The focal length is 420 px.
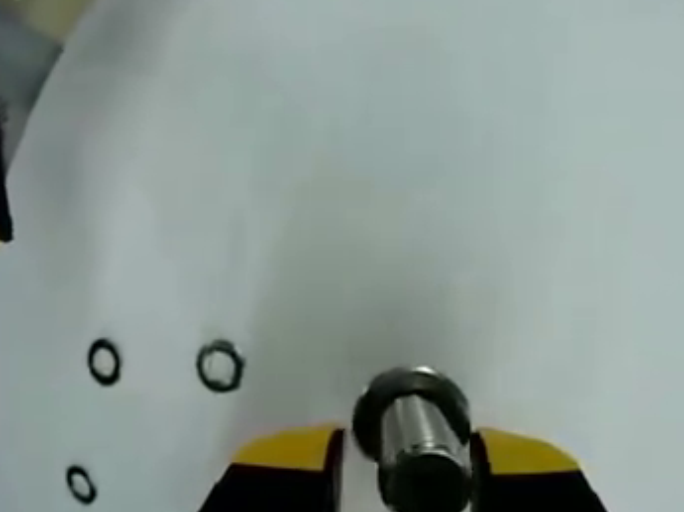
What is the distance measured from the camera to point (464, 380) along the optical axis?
13.4 centimetres

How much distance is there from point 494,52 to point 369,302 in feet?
0.373

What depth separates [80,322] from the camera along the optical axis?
153mm

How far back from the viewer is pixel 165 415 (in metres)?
0.143

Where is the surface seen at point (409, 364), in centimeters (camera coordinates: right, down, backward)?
(2.2, 3.6, -13.7)

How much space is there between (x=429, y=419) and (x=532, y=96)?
0.421ft

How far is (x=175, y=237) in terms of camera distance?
6.02 inches

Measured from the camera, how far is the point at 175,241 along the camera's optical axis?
153mm

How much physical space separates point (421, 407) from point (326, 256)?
6.1 centimetres

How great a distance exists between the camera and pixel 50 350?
153 millimetres

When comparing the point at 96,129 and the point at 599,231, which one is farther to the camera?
the point at 96,129

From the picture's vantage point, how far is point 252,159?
15.4 centimetres

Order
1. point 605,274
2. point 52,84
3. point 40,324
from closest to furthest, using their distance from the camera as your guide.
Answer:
point 605,274
point 40,324
point 52,84

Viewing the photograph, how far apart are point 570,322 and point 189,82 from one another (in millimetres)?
181

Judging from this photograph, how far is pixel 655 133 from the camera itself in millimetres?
139

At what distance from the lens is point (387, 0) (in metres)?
0.161

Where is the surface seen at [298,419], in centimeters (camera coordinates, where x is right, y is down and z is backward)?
(-1.6, 5.6, -13.8)

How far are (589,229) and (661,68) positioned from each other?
0.328ft

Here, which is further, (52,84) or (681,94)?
(52,84)

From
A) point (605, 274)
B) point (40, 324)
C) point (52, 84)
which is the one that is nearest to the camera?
point (605, 274)

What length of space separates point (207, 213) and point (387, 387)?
0.090m

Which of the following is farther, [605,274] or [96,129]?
[96,129]

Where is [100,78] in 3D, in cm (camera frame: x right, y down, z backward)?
(-12.3, -8.6, -17.1)
